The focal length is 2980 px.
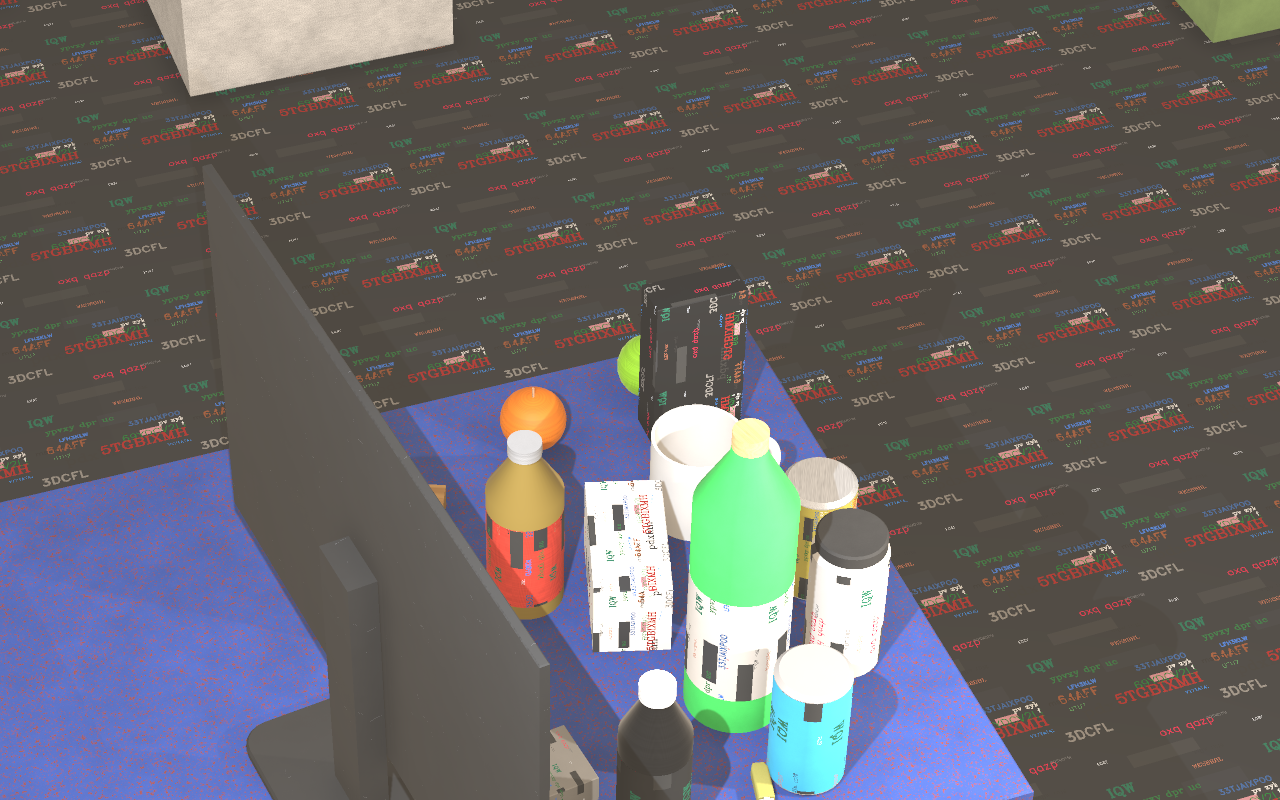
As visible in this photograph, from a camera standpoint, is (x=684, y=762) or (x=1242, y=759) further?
(x=1242, y=759)

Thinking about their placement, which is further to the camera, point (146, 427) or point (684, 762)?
point (146, 427)

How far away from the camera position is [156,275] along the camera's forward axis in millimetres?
4420

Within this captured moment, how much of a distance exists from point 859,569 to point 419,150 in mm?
2285

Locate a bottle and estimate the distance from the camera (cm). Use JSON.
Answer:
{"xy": [655, 744], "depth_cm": 234.4}

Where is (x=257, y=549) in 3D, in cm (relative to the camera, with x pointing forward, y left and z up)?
(269.3, 34.6, -13.5)

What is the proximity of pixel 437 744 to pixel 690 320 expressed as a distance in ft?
1.94

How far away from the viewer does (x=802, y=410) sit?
423.2 cm

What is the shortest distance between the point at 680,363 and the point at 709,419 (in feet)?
0.21

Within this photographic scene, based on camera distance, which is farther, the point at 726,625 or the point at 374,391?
the point at 374,391

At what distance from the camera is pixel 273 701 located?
100.70 inches

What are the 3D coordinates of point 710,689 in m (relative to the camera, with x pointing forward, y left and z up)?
(2.515, -0.060, -0.244)

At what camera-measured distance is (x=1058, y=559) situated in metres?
4.02

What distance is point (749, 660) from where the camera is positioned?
97.75 inches

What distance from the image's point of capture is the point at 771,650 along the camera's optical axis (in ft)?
8.16

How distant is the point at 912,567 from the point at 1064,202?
84.7cm

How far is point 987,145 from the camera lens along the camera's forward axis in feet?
15.42

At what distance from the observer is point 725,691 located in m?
2.51
